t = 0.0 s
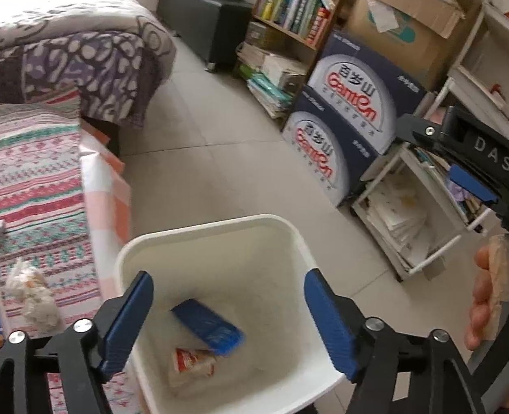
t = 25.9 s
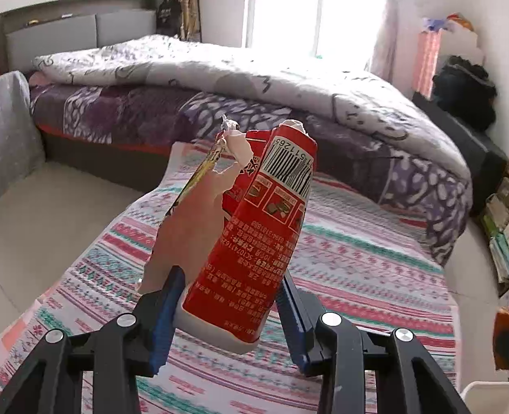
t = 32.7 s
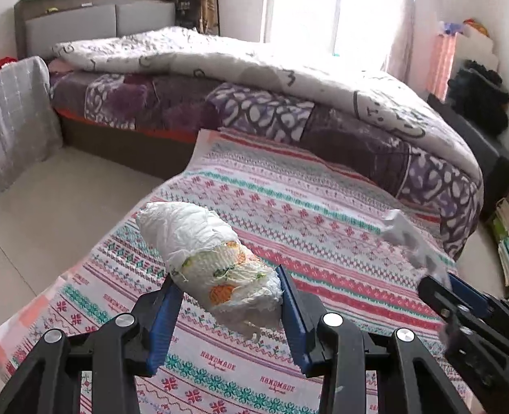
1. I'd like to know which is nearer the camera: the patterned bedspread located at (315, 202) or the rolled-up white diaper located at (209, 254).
the rolled-up white diaper
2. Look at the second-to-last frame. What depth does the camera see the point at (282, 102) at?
around 60.7 cm
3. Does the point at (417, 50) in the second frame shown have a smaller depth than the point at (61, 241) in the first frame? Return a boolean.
false
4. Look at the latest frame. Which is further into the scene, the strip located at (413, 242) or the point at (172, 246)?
the strip located at (413, 242)
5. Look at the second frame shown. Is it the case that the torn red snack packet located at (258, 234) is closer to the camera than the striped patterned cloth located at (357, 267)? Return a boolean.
true
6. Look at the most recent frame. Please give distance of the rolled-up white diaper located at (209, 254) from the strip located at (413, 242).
around 14.2 cm
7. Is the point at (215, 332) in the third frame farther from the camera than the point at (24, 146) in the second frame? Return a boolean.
false
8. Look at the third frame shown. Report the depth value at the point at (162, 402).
around 18.8 cm
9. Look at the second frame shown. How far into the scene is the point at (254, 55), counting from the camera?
around 134.1 cm
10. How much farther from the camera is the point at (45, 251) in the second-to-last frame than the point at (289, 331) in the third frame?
51.9 cm
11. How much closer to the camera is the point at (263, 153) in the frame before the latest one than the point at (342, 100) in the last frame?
49.2 cm
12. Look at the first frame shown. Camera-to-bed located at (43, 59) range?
around 30.5 cm
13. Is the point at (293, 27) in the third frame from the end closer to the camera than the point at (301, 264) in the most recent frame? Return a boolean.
false
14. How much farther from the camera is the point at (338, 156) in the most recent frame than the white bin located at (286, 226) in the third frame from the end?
23.1 cm
